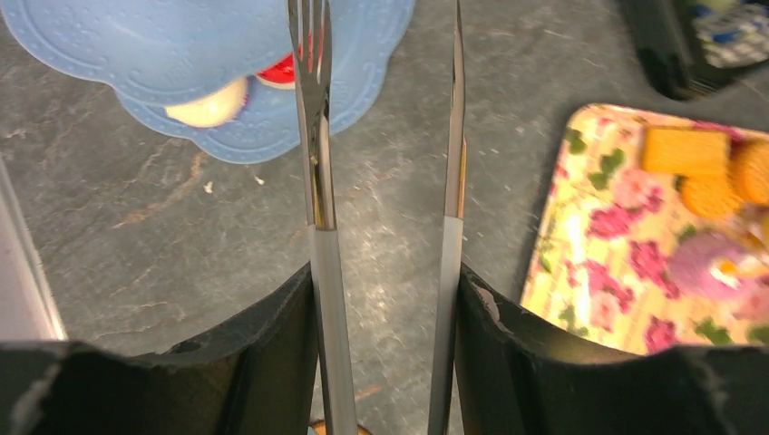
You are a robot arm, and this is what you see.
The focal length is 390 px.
- Before grasping, the arm should get the floral tray located at (618, 222) into the image centre. Should the camera yaw right or left?
- right
- The yellow treat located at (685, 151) sits toward which compass direction, west or east, if this photo was taken with the camera level and looking south?
- west
- Scanning this image left to right, as in English, would you reach the floral tray located at (618, 222) before or after the centre?
- after
- Turning the photo 90 degrees so its right edge becomes the bottom, would the yellow treat be above or below the gripper?
- below
